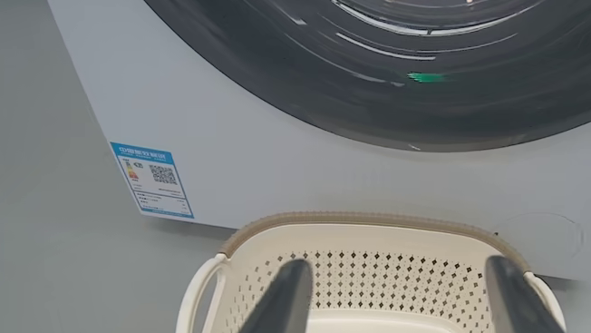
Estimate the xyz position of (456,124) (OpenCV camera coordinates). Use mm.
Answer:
(118, -32, 316)

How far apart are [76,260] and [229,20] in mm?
326

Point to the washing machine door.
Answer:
(447, 93)

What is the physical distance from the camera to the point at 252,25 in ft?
1.05

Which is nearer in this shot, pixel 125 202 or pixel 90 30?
pixel 90 30

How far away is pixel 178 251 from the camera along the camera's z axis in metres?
0.52

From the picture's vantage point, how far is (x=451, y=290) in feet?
1.36

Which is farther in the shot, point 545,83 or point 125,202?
point 125,202

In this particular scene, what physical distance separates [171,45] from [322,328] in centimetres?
29.4

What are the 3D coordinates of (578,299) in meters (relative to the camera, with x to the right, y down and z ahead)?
(0.350, 0.163, 0.478)

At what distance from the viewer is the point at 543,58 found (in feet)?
0.91

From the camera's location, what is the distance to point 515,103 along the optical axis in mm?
293

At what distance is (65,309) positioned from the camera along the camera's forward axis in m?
0.47

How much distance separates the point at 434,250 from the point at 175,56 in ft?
0.90

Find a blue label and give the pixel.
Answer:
(154, 179)

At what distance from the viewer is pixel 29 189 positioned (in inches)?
22.22

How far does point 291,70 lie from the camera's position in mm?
330

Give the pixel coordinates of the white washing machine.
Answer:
(247, 139)

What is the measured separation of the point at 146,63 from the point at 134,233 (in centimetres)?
22.3
